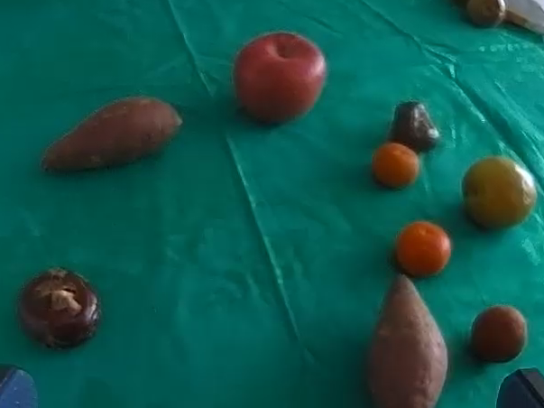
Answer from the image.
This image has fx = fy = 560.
Query: Looking from the bottom of the picture upward, is the yellow-green fruit @ x=499, y=192 seen later than the small brown fruit @ x=497, y=334?
1) no 2) yes
Result: 2
Query: Suppose the robot is aiming for the dark lumpy fruit @ x=416, y=125 but is positioned above the yellow-green fruit @ x=499, y=192 by mistake. To fix this, should it move right or left?
1) left 2) right
Result: 1
Query: Using the usual image convention with the origin at the top-left corner, which has a smaller row index: the red apple or the yellow-green fruit @ x=499, y=192?
1) the yellow-green fruit 2) the red apple
Result: 2
Query: Taking error as where the robot ended minus where it should be, in image x increasing rightward: if it should be at the dark lumpy fruit @ x=416, y=125 but ended at the dark round fruit @ x=59, y=307, is the error positive or negative?
1) positive 2) negative
Result: 2
Query: When packing a bag, which of the red apple or the small brown fruit @ x=497, y=334 is the less bulky item to fit in?
1) the red apple 2) the small brown fruit
Result: 2
Query: If a camera held a short fixed distance away must tile images to capture a whole object, which of the red apple or the small brown fruit @ x=497, y=334 would need fewer tiles?
1) the small brown fruit 2) the red apple
Result: 1
